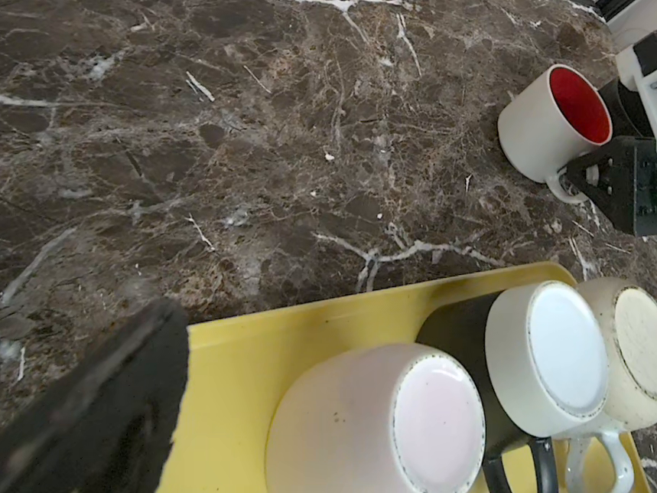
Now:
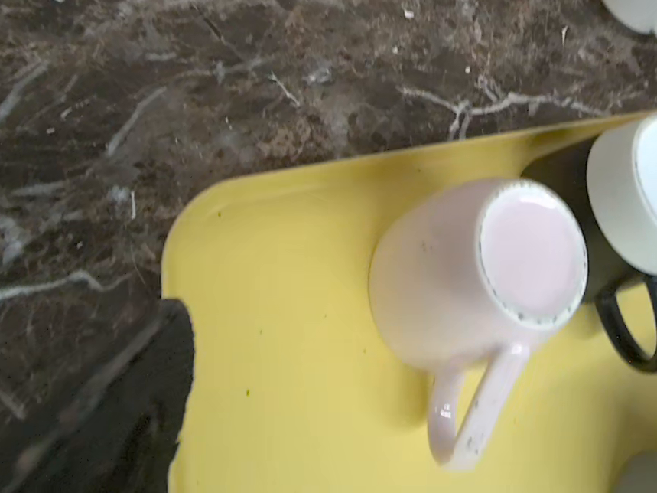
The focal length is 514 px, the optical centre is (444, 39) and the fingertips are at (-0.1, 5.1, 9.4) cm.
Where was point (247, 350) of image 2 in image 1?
out of view
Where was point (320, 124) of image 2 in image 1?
[233, 271]
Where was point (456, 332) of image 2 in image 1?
out of view
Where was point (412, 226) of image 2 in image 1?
[321, 392]
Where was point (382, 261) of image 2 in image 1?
[282, 429]
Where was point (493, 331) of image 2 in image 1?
out of view
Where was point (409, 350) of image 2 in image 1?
out of view
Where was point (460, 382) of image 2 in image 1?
out of view
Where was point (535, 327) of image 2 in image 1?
out of view
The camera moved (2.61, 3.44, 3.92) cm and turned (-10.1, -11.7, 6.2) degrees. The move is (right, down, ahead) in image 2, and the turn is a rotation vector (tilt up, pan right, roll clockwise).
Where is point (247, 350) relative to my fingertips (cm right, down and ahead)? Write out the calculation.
In image 1: out of view, so can't triangulate
Depth ≈ 24.1 cm
Right of the camera ≈ -9.2 cm
Down from the camera ≈ 13.6 cm
From the fingertips = (right, down, depth) - fingertips = (-9.2, 13.6, 24.1) - (-0.1, 5.1, 9.4) = (-9.1, 8.5, 14.7) cm
Between the fingers? no
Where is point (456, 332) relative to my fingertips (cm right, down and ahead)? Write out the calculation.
In image 1: out of view, so can't triangulate
Depth ≈ 20.9 cm
Right of the camera ≈ 0.5 cm
Down from the camera ≈ 11.1 cm
From the fingertips = (right, down, depth) - fingertips = (0.5, 11.1, 20.9) - (-0.1, 5.1, 9.4) = (0.6, 6.0, 11.5) cm
Between the fingers? no
